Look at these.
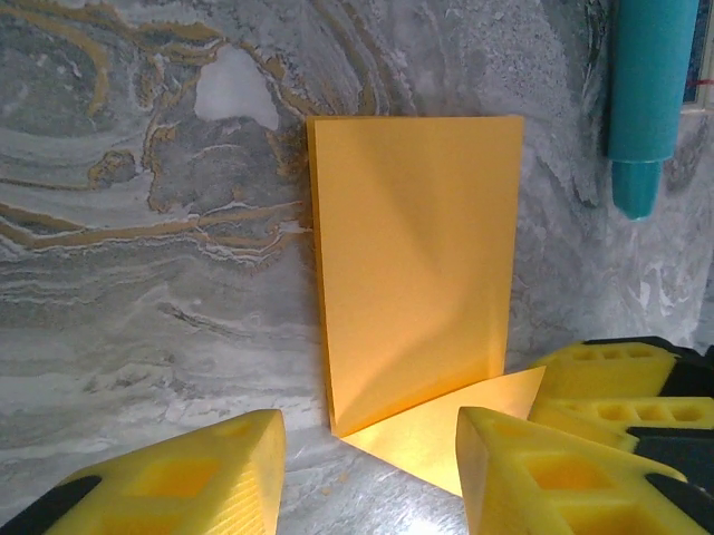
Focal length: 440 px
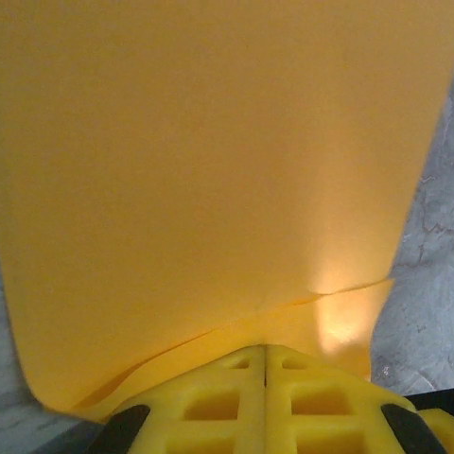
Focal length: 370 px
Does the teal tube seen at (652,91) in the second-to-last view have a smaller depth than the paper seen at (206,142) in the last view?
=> No
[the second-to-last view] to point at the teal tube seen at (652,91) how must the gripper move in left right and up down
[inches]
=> 5.7 inches right; 2.3 inches up
